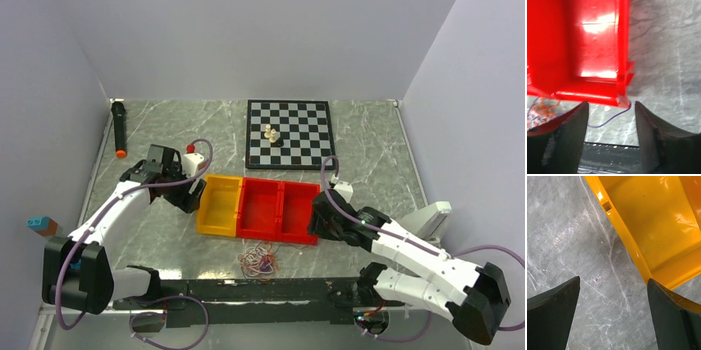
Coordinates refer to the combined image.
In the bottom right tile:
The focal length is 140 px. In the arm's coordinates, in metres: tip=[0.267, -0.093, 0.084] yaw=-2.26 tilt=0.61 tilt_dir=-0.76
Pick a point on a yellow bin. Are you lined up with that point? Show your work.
Yellow bin: pixel (659, 230)
Where the gripper would land if lowered straight down: (612, 261)
Gap right in the picture: about 0.069 m
Gap up in the picture: about 0.049 m
Picture right, in the arm's axes = (cos(yaw), sin(yaw)) = (cos(-2.26), sin(-2.26)) = (-0.636, -0.772)
Picture up, in the arm's axes = (-sin(yaw), cos(yaw)) = (0.772, -0.636)
Move = gap right * picture right + gap up * picture up = 0.069 * (-0.636, -0.772) + 0.049 * (0.772, -0.636) = (-0.006, -0.084) m
New position = tip + move = (0.267, -0.093) + (-0.006, -0.084) = (0.261, -0.177) m
Distance to move = sqrt((-0.006)^2 + (-0.084)^2) = 0.084 m
Lined up (within 0.02 m)? 0.084 >= 0.02, so no
